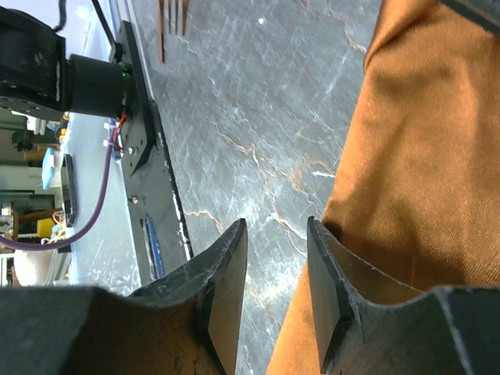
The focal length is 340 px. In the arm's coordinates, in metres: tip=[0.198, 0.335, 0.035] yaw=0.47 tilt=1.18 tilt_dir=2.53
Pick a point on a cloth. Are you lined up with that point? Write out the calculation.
Cloth: pixel (471, 199)
Going straight down, the gripper lands at: (312, 225)
Error right in the picture ≈ 0.073 m
Error up in the picture ≈ 0.010 m
Picture right, in the arm's axes = (cos(yaw), sin(yaw)) = (cos(0.47), sin(0.47)) = (0.892, 0.453)
Picture up, in the arm's axes = (-sin(yaw), cos(yaw)) = (-0.453, 0.892)
Move = error right * picture right + error up * picture up = 0.073 * (0.892, 0.453) + 0.010 * (-0.453, 0.892) = (0.061, 0.042) m
Target = tip + move = (0.198, 0.335) + (0.061, 0.042) = (0.259, 0.377) m
Distance to move = sqrt(0.061^2 + 0.042^2) = 0.074 m
Lined up (within 0.02 m)? 0.074 >= 0.02, so no
